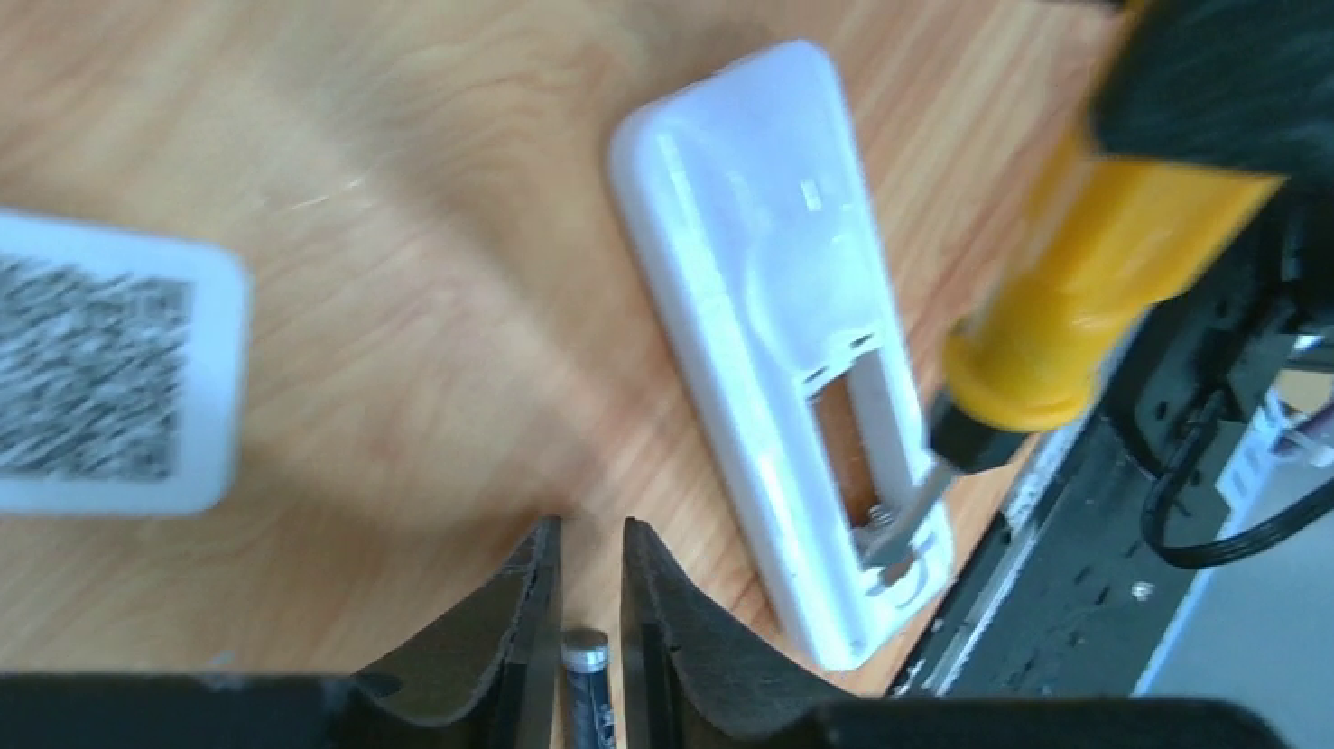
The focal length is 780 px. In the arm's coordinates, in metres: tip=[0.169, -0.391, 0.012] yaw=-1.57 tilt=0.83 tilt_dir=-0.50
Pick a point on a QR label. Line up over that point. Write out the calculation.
QR label: at (37, 343)
Going straight down, the gripper lands at: (572, 522)
Offset right in the image ≈ -0.082 m
Offset up in the image ≈ 0.038 m
Image right, in the arm's axes = (cos(yaw), sin(yaw)) = (cos(-1.57), sin(-1.57)) = (0.001, -1.000)
Image up, in the arm's axes = (-sin(yaw), cos(yaw)) = (1.000, 0.001)
Move = offset right × image right + offset up × image up = -0.082 × (0.001, -1.000) + 0.038 × (1.000, 0.001) = (0.038, 0.082) m
Goal = tip + move = (0.169, -0.391) + (0.038, 0.082) = (0.207, -0.309) m
Distance to move = √(0.038² + 0.082²) = 0.090 m
Lined up already (within 0.02 m)? 0.090 ≥ 0.02, so no
